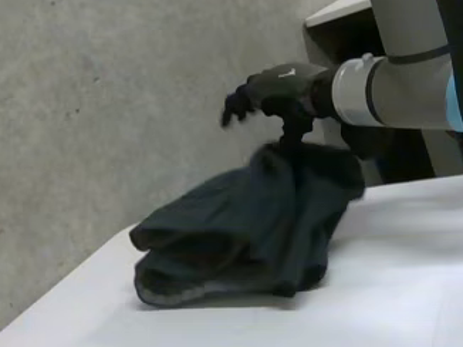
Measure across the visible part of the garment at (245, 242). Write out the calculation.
Actual size ≈ 27.4 cm
Edges: (146, 304), (360, 171)
Size in pixels = sqrt((360 - 146)^2 + (304 - 171)^2) = 252 px
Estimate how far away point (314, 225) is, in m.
0.539
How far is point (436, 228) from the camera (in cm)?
55.1
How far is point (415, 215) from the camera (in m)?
0.591
